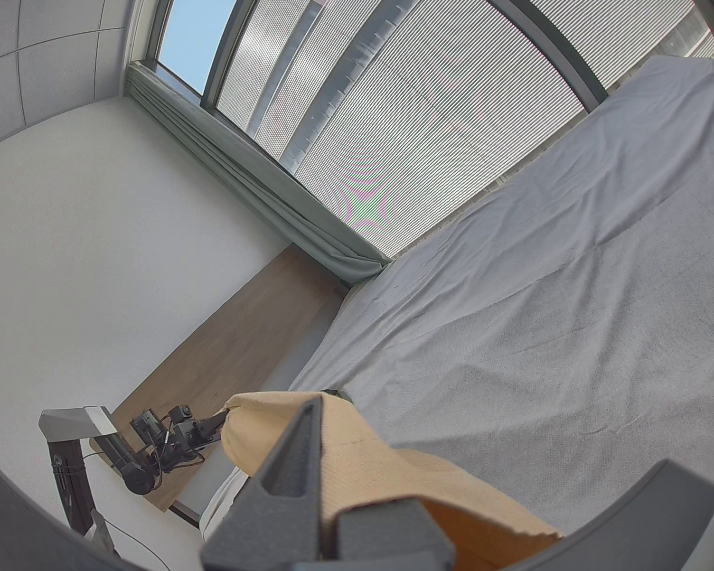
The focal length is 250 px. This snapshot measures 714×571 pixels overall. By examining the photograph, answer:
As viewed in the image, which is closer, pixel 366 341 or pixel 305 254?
pixel 366 341

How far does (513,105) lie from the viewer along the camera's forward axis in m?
0.803

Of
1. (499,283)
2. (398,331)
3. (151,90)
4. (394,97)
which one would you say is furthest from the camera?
(151,90)

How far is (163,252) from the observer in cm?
101.5

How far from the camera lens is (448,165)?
1053mm

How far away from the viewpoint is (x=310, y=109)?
109.1 centimetres

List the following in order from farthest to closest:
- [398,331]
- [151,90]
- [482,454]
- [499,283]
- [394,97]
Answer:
[151,90] → [394,97] → [398,331] → [499,283] → [482,454]

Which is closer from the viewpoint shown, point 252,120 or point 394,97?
point 394,97

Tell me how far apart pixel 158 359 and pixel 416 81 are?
1.649 m

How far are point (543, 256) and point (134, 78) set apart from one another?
2655 mm

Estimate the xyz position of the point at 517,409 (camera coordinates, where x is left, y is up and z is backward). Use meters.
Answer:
(-0.226, -0.171, -0.293)

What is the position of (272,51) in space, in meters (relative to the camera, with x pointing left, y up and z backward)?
(0.416, 1.266, -0.935)

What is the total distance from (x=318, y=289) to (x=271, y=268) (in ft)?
1.003

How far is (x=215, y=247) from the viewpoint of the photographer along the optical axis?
1224 mm

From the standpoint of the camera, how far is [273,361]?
3.598 ft

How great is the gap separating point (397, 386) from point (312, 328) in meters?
0.841

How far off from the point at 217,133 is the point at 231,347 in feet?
4.086

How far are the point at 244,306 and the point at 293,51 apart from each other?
1.362 m

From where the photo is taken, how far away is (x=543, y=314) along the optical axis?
0.370 metres

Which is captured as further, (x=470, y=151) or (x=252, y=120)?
(x=252, y=120)

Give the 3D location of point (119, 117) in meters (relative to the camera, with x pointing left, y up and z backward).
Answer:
(1.759, 1.266, -1.074)

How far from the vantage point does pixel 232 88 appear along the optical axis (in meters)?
1.133

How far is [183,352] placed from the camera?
2.857 feet
